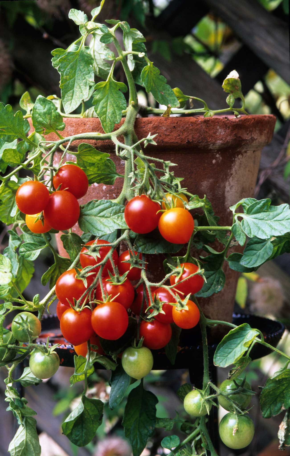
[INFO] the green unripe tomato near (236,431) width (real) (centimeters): 3.0
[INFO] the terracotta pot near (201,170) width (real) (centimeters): 21.9
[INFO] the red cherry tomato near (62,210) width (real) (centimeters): 3.2
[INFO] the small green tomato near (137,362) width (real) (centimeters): 2.6
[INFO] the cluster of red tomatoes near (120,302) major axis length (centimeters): 10.8
